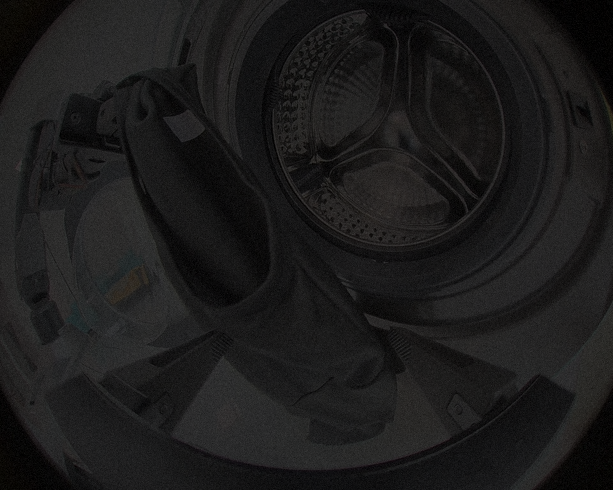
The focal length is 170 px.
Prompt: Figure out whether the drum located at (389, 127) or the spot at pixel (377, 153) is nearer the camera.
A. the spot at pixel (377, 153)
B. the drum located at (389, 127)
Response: B

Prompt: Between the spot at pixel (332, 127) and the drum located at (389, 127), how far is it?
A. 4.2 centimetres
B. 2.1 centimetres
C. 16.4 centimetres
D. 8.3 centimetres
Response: C

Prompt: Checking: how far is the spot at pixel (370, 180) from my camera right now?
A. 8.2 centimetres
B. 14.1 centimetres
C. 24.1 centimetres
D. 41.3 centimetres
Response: D

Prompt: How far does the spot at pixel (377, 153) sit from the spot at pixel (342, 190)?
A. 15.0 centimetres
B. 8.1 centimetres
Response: A

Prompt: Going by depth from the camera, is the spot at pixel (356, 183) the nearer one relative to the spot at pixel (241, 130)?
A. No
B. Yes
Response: A

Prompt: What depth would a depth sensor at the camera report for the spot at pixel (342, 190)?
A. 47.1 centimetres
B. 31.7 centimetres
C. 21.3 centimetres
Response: A

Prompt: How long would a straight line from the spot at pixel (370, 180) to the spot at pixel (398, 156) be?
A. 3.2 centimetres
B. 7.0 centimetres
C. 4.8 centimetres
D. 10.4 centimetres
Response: D

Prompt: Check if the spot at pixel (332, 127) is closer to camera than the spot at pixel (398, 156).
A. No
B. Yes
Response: A

